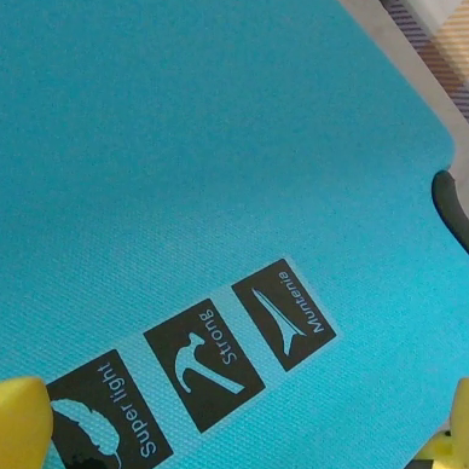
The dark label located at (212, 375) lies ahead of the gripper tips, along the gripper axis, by 22 millimetres.
